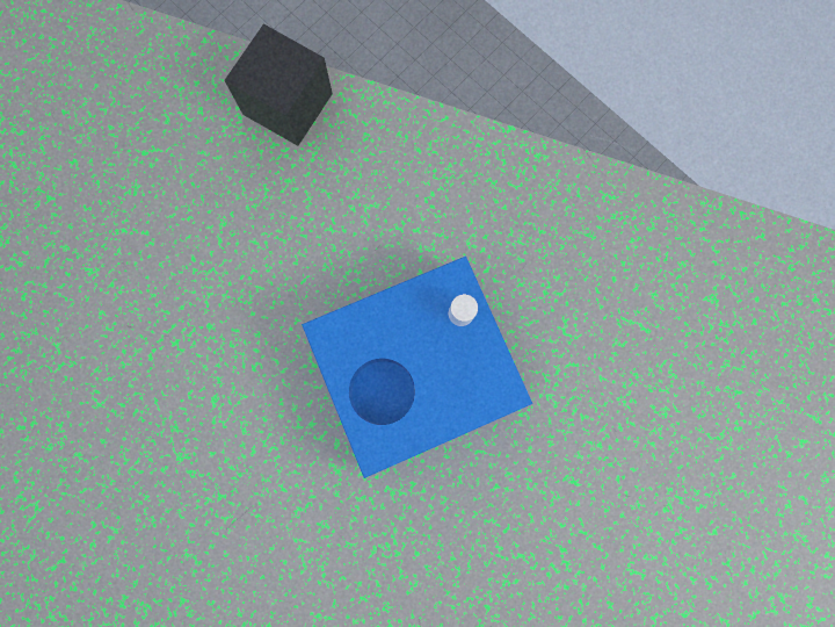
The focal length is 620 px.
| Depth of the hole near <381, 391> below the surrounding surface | 1.7 centimetres |
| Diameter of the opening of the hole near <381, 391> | 2.8 centimetres |
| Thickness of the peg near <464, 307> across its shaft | 1.1 centimetres |
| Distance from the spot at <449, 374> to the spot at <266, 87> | 15.5 centimetres |
